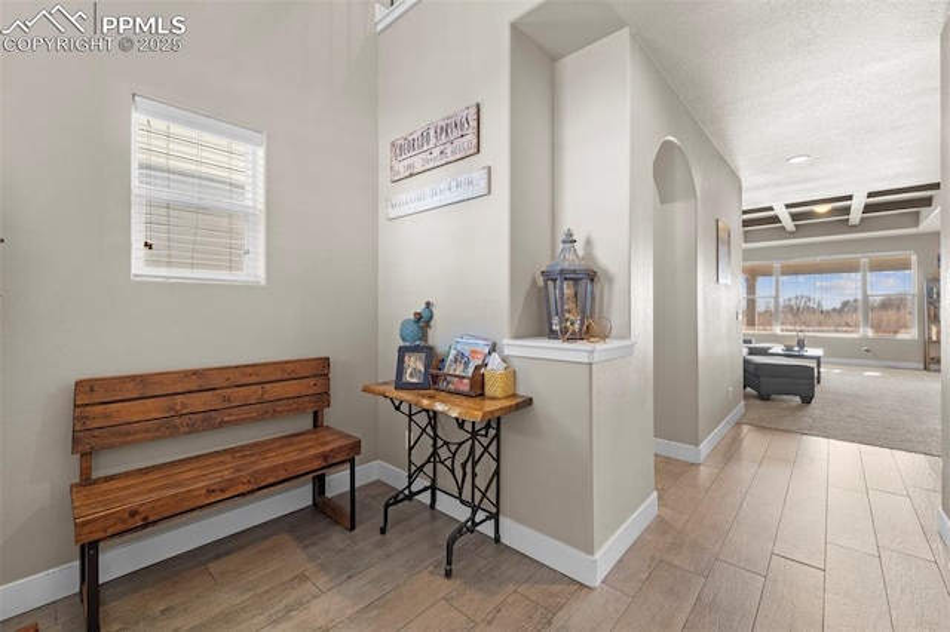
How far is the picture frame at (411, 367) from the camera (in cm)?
236.7
